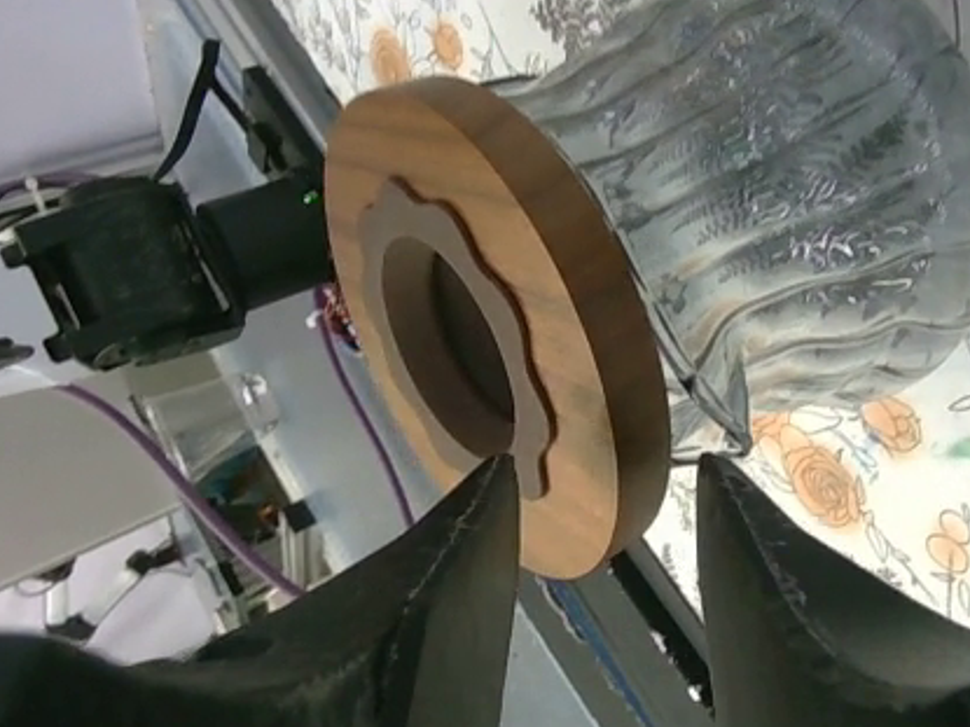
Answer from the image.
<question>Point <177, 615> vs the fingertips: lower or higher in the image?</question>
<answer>lower</answer>
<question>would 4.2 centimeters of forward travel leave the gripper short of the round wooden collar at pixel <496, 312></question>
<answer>no</answer>
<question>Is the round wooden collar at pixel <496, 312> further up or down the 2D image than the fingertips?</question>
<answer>up</answer>
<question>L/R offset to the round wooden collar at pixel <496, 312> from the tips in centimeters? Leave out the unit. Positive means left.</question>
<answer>1.7</answer>
